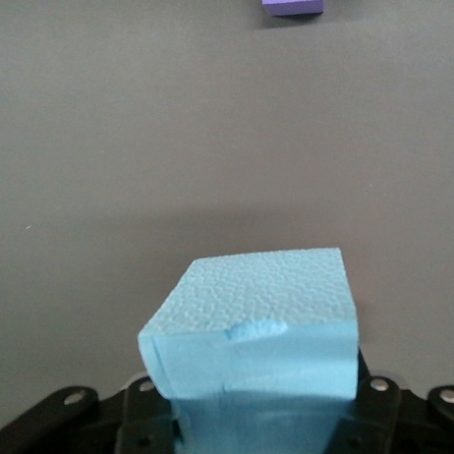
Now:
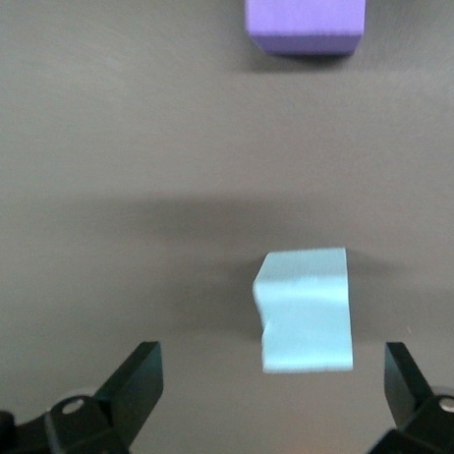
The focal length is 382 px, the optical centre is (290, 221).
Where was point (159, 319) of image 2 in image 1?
[213, 193]
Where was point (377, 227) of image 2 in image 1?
[345, 120]
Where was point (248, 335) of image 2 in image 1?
[269, 198]
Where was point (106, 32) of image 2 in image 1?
[174, 9]
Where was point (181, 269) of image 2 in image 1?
[225, 157]
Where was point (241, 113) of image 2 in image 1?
[258, 53]
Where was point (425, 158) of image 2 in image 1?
[371, 74]
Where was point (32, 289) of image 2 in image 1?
[132, 179]
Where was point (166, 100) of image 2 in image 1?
[212, 49]
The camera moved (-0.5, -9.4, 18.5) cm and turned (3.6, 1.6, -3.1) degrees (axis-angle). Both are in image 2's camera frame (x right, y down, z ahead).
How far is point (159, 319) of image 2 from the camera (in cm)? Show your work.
Match in image 1: (213, 193)
Lens distortion: small
With the camera's turn undone = (213, 193) rotated by (-3.6, -1.6, 3.1) degrees = (203, 213)
Parallax in y = 213 − 319 = -106 px
Pixels from centre = 213 − 221 = -8 px
Depth = (focal length × move down − pixels from centre × move ahead) ÷ parallax = (382 × (-9.4) − (-8) × 18.5) ÷ (-106) = (-3590.8 − (-148)) ÷ (-106) = -3442.8 ÷ (-106) = 32.5 cm
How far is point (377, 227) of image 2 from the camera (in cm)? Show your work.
Match in image 1: (345, 120)
Lens distortion: small
With the camera's turn undone = (345, 120) rotated by (-3.6, -1.6, 3.1) degrees = (338, 148)
Parallax in y = 148 − 227 = -79 px
Pixels from centre = 148 − 221 = -73 px
Depth = (focal length × move down − pixels from centre × move ahead) ÷ parallax = (382 × (-9.4) − (-73) × 18.5) ÷ (-79) = (-3590.8 − (-1350.5)) ÷ (-79) = -2240.3 ÷ (-79) = 28.4 cm
